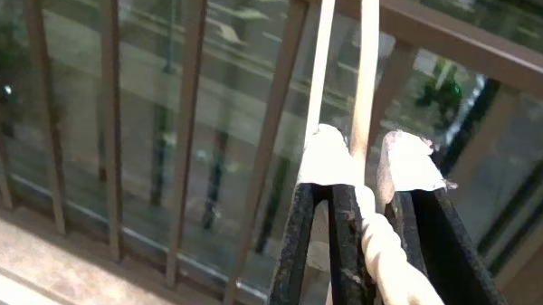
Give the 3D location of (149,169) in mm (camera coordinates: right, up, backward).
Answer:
(-212, -30, -1041)

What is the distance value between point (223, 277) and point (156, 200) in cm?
20.2

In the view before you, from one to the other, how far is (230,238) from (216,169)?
0.161 meters

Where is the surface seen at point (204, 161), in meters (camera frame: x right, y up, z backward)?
(-0.107, -0.014, -0.956)

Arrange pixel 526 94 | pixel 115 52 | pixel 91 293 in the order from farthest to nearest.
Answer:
pixel 91 293 > pixel 115 52 > pixel 526 94

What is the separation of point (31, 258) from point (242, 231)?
1.696 feet

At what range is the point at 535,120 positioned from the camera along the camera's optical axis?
0.642 meters

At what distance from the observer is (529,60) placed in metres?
0.573

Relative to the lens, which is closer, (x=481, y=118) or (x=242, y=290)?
(x=481, y=118)

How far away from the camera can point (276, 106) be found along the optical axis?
79.5cm

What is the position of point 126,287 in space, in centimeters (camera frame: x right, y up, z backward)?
(-30.1, -28.0, -123.1)

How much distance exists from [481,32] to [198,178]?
550 millimetres

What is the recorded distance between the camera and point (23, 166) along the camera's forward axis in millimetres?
1215

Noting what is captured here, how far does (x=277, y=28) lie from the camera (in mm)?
716

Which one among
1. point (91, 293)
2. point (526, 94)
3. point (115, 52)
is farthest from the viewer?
point (91, 293)

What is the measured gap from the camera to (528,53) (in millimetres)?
581

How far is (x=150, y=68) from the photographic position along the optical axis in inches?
34.09

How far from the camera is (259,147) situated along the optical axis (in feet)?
2.836

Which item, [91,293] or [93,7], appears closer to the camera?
[93,7]

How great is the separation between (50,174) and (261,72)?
568 mm

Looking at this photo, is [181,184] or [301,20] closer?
[301,20]

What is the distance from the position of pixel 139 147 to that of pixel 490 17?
613 millimetres

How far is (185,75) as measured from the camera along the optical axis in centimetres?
83.3
